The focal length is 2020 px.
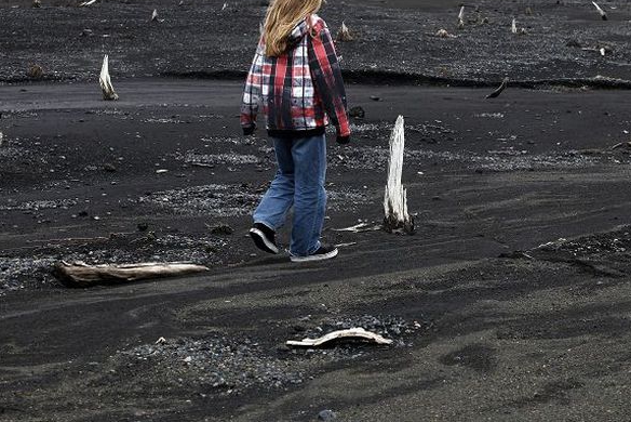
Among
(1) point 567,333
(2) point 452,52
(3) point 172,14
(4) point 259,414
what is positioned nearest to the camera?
(4) point 259,414

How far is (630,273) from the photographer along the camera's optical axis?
42.8 ft

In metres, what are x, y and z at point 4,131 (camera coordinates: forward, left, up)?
(23.34, 3.59, 0.92)

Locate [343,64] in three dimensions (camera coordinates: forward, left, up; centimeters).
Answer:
(3646, -50, 264)

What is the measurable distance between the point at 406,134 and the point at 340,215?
7706 millimetres

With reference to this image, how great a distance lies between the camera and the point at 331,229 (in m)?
16.2

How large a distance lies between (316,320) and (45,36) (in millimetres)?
32729

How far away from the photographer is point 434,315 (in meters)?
11.3

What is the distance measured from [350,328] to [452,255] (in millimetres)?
3182

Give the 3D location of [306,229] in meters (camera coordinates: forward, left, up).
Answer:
(13.78, 0.06, -0.13)

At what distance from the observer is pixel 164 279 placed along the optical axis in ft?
42.3

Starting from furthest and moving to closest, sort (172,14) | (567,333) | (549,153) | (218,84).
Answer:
1. (172,14)
2. (218,84)
3. (549,153)
4. (567,333)

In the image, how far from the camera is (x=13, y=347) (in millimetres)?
10280

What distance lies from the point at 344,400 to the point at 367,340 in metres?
1.33

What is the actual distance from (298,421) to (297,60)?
471 centimetres

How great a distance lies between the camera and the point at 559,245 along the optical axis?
47.2ft

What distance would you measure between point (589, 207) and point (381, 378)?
8.40 metres

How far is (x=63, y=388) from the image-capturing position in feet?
30.4

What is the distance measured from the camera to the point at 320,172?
13.8m

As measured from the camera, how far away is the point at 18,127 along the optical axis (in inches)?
940

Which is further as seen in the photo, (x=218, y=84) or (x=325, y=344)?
(x=218, y=84)

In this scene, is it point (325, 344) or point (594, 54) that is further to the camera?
point (594, 54)

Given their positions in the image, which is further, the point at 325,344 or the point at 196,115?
the point at 196,115
